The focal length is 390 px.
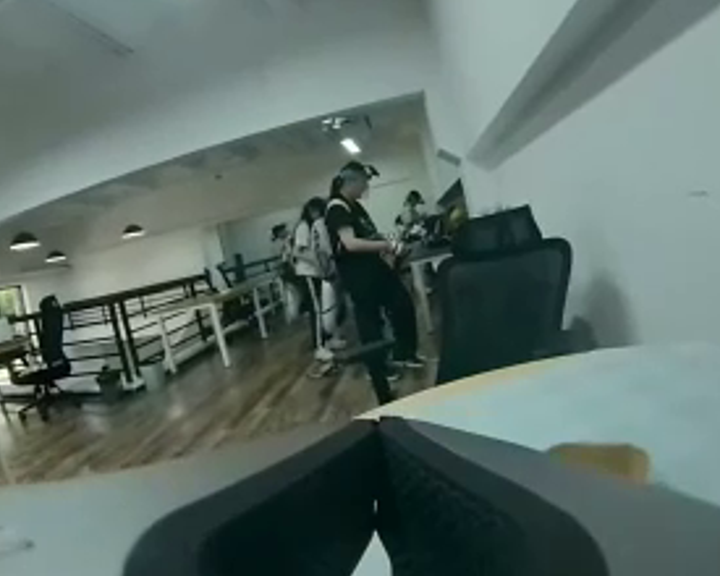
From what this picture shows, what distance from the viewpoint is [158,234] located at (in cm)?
483.2

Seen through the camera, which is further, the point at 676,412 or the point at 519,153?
the point at 519,153

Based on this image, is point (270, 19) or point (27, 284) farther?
point (27, 284)

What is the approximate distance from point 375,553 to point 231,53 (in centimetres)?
394.1

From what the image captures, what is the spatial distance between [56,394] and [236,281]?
2.517 meters

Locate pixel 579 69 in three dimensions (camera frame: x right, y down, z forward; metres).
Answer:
(0.719, -0.701, 1.057)

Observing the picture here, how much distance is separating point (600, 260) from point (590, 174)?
0.338 metres

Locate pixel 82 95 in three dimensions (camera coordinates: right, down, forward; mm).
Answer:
(-3015, -1959, 3466)

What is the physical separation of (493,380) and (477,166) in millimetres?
2632

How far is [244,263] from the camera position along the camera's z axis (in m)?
5.072

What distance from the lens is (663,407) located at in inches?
18.53

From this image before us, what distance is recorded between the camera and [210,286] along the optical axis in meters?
4.834

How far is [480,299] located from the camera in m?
1.461

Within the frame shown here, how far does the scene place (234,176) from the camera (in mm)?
4751

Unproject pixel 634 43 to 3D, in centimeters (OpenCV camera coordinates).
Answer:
(68.5, -59.3, 73.7)

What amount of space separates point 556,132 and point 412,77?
2030mm

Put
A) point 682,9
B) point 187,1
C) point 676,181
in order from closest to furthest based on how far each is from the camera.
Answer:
1. point 682,9
2. point 676,181
3. point 187,1

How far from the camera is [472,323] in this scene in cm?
146.9

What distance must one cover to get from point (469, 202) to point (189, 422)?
283.9 cm

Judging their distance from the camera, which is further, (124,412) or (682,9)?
(124,412)

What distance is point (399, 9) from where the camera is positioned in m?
2.947

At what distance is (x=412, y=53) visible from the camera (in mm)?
3004

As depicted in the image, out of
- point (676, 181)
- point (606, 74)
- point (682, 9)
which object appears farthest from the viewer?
point (606, 74)
